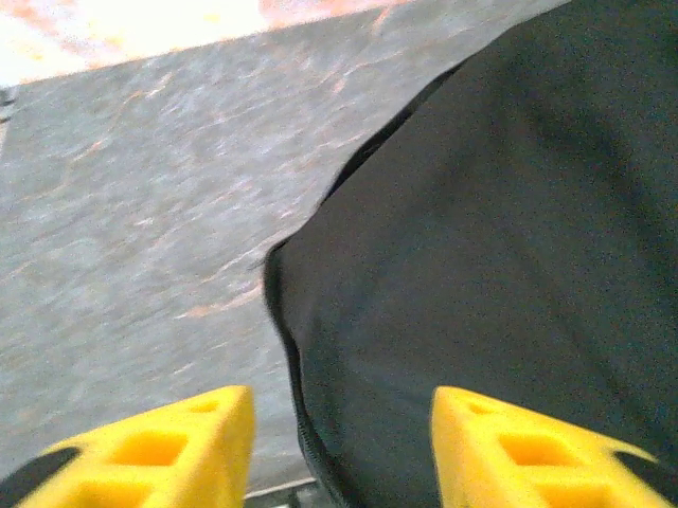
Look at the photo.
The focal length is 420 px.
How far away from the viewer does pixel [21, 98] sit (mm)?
Roughly 587 millimetres from the viewpoint.
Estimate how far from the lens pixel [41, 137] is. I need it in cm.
Estimated at 55.0 centimetres.
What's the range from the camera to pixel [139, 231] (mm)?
Depth: 450 millimetres.
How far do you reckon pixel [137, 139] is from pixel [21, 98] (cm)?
25.6 centimetres or so.
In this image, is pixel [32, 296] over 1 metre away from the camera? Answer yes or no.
No.
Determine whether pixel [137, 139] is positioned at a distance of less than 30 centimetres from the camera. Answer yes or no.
No.
